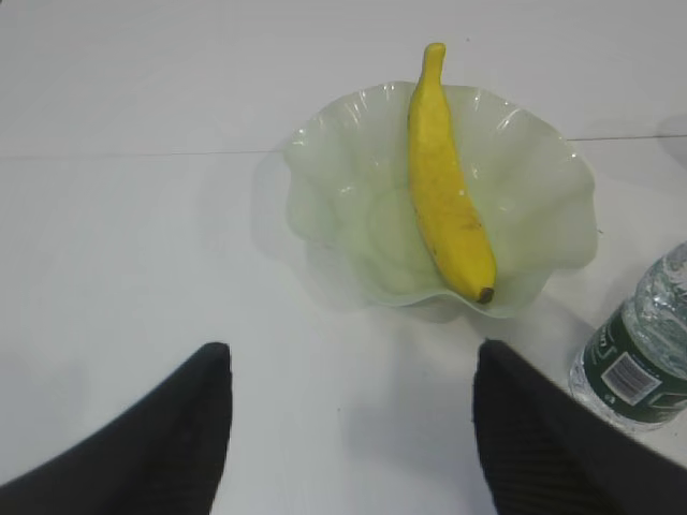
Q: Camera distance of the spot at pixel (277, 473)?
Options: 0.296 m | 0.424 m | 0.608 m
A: 0.296 m
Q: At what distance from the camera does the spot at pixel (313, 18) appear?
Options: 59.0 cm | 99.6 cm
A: 59.0 cm
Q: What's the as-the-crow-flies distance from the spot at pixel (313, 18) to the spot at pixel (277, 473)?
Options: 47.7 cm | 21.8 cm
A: 47.7 cm
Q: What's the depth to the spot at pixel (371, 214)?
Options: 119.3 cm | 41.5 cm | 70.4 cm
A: 41.5 cm
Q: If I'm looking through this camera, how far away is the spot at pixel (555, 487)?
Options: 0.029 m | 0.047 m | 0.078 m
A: 0.078 m
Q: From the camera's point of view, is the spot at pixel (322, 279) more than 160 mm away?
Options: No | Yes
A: Yes
